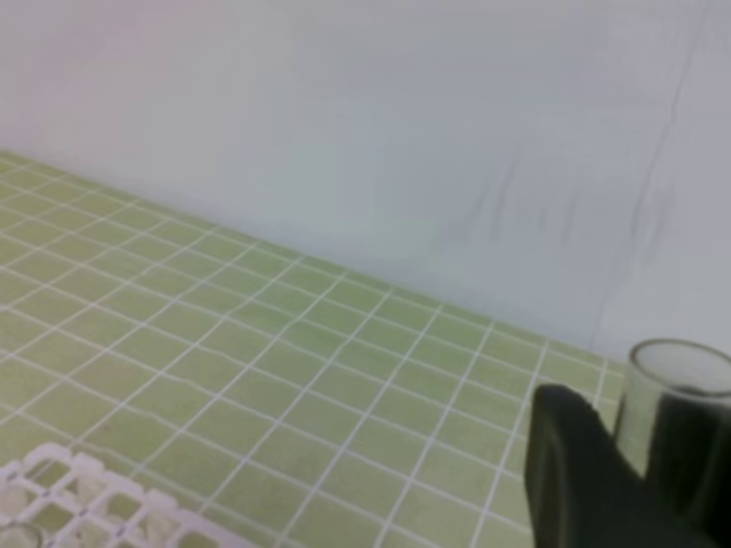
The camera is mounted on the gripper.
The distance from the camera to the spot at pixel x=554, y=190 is 55.4 centimeters.
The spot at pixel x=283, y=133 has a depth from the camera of 63.4 centimeters.
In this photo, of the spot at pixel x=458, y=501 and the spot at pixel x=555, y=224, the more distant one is the spot at pixel x=555, y=224.
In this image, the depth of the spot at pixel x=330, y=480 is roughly 42.3 centimeters.
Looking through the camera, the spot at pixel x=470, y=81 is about 54.4 centimeters away.
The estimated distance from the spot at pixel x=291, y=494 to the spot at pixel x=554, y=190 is 31.6 centimeters.
